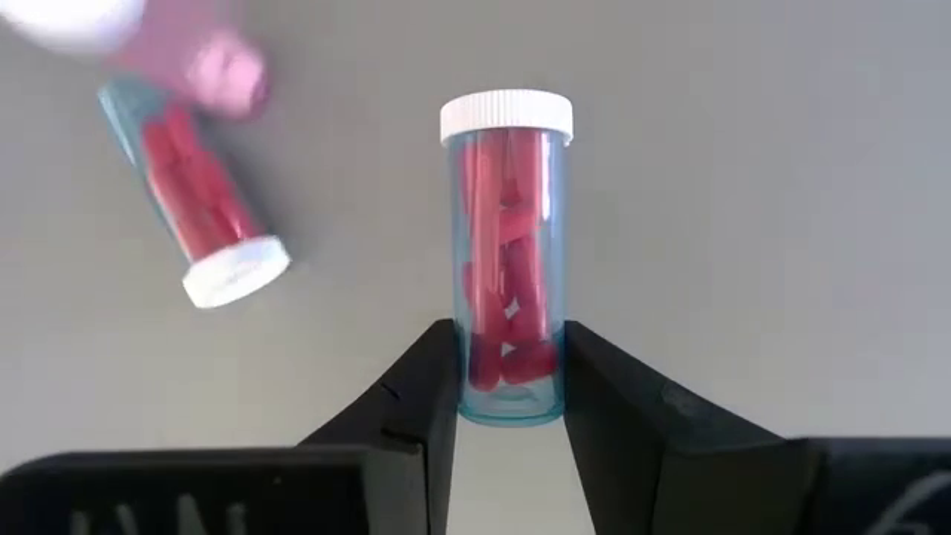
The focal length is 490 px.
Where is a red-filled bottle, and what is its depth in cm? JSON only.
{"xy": [505, 254], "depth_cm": 9.1}
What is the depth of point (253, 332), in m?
0.143
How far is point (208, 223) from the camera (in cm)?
12.7
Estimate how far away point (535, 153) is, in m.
0.090
